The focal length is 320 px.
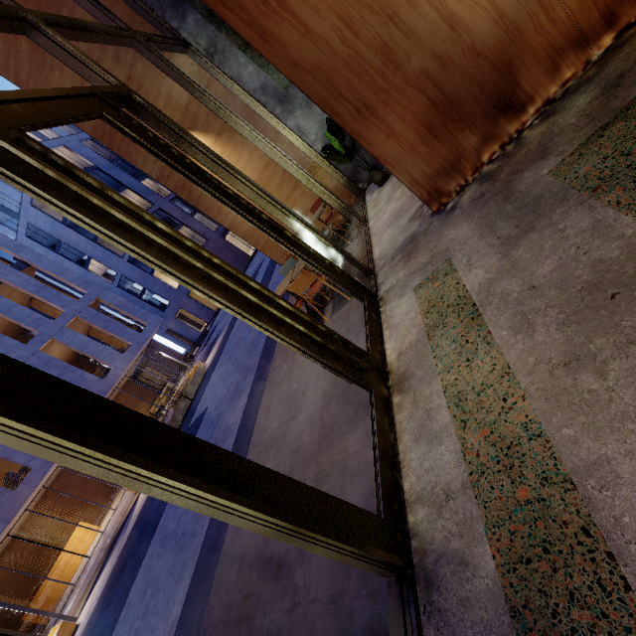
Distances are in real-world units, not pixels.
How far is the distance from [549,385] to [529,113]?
3045 millimetres

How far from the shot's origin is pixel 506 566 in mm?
1498

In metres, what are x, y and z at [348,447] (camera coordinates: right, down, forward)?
(0.28, 1.21, 2.96)

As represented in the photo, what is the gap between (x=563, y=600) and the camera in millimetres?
1284

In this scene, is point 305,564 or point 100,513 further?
point 100,513

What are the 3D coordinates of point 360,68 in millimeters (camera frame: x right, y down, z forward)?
(421, -2491, 3170)

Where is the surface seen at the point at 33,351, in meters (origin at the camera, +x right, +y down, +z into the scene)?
(-14.76, 1.73, 16.48)

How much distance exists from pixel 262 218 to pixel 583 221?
282 centimetres

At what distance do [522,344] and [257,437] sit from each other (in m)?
4.04

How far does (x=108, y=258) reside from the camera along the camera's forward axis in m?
33.5

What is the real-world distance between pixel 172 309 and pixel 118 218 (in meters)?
38.1

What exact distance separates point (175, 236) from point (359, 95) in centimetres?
246

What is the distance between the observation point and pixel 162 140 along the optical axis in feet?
10.4

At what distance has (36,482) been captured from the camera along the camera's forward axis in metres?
13.5

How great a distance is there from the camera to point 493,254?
2.72 metres

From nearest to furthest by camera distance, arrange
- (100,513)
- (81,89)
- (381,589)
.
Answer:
(381,589) < (81,89) < (100,513)

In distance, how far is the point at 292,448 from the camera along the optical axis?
383 cm

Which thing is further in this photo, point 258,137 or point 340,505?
point 258,137

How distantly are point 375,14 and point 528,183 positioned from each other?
2089 mm

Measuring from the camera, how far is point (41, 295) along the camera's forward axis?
60.7ft

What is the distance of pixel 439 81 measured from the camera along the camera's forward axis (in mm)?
3188

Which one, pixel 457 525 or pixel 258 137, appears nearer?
pixel 457 525

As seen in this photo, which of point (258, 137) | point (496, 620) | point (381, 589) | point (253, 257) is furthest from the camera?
point (253, 257)
